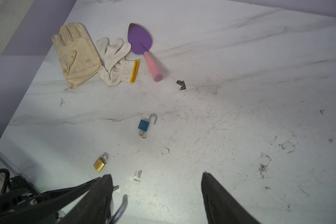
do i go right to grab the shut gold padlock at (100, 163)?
No.
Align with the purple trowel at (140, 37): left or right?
Left.
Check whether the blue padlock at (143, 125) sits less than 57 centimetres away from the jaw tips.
Yes.
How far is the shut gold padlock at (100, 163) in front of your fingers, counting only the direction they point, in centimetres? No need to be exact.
18 centimetres.
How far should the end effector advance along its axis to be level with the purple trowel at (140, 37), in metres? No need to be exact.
0.38 metres.
